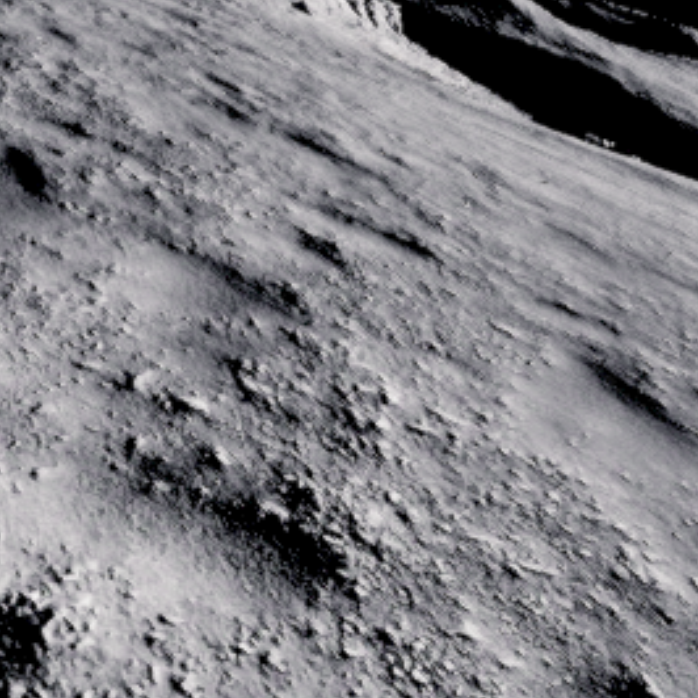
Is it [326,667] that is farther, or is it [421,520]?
[421,520]

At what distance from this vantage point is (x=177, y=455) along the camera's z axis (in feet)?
11.0

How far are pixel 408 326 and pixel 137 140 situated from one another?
320cm

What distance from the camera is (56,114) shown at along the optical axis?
6.99 m

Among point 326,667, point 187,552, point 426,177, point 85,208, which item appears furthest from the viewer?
point 426,177

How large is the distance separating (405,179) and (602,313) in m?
3.08

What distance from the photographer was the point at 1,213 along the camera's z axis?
489 cm

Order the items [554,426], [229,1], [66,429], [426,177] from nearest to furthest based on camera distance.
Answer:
[66,429] < [554,426] < [426,177] < [229,1]

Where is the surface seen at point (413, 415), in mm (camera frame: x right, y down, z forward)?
(339, 321, 4202)

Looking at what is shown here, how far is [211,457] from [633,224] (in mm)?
9531

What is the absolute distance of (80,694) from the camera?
2299mm

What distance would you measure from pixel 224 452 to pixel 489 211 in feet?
20.3

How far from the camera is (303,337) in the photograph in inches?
182

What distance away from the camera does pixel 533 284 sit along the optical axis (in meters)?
6.93

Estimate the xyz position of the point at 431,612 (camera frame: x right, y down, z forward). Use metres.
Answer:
(0.30, 0.90, 2.96)

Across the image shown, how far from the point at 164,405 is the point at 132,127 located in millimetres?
4443

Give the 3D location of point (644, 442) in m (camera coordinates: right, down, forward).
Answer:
(1.72, 0.53, 4.74)

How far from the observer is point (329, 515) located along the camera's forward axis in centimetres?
329

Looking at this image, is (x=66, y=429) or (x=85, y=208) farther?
(x=85, y=208)

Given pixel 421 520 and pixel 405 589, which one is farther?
pixel 421 520

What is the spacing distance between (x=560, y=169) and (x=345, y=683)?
14427 millimetres

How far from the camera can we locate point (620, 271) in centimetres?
836

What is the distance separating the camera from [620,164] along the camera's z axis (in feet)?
166
